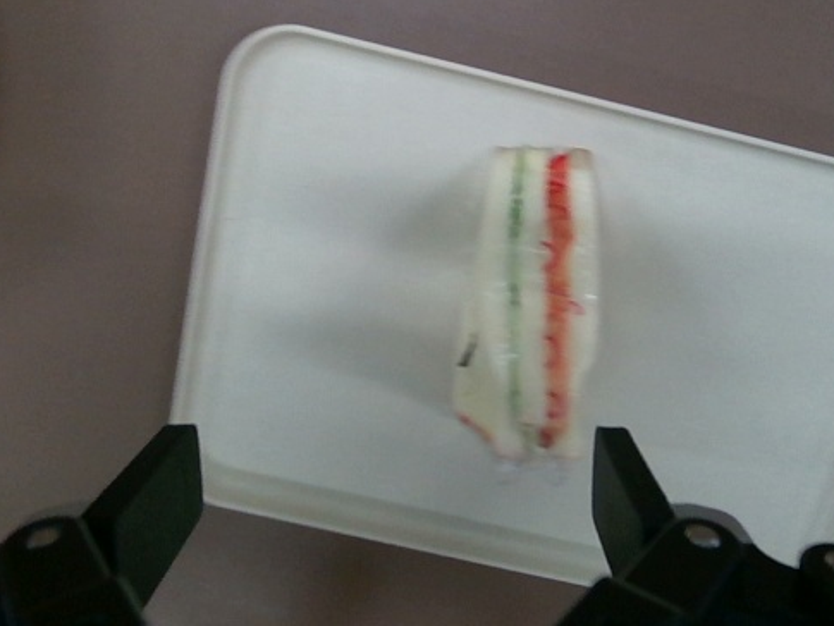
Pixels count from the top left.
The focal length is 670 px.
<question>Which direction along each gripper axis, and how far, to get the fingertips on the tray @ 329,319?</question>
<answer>0.052m to the left, then 0.031m down, then 0.190m forward</answer>
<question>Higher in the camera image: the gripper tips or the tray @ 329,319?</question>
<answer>the tray @ 329,319</answer>
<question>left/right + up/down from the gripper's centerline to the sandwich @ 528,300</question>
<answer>0.041m to the right, then 0.010m up</answer>
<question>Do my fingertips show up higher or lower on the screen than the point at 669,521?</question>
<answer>higher</answer>
